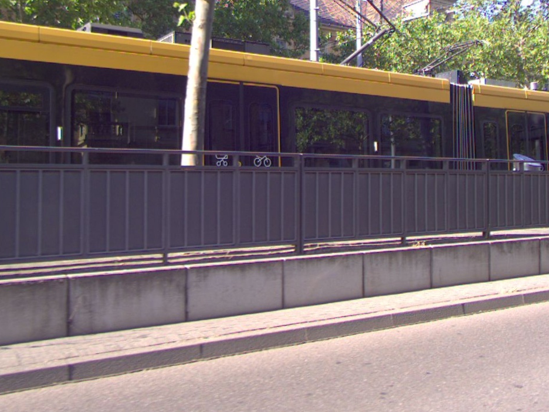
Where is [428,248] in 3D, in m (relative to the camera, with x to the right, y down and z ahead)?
(1.71, 0.45, 6.62)

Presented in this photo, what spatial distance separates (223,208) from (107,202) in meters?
1.07

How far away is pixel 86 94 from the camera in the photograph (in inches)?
398

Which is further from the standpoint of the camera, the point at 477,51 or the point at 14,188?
the point at 477,51

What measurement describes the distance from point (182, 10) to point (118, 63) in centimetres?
285

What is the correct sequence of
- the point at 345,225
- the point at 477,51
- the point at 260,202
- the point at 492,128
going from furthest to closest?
1. the point at 477,51
2. the point at 492,128
3. the point at 345,225
4. the point at 260,202

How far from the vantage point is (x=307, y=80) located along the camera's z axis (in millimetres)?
10380

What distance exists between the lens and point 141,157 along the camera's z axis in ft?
15.6

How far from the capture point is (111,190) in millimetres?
4711

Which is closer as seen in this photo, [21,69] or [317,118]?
[21,69]

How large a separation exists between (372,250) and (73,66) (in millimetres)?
5013

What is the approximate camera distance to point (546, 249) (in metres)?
7.83

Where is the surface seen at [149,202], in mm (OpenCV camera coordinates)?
(-1080, -31, 4929)

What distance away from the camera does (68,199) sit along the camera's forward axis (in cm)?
454

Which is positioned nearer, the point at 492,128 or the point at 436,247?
the point at 436,247

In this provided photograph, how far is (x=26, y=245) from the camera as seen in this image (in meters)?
4.37

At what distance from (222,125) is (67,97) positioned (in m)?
3.04

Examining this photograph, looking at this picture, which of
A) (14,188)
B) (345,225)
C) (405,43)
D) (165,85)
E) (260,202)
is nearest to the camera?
(14,188)

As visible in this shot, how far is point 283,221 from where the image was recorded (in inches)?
223

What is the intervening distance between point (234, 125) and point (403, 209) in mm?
4512

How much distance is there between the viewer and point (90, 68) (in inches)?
325

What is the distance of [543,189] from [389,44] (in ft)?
100

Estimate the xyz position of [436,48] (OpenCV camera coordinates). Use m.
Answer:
(10.68, -10.07, 38.23)
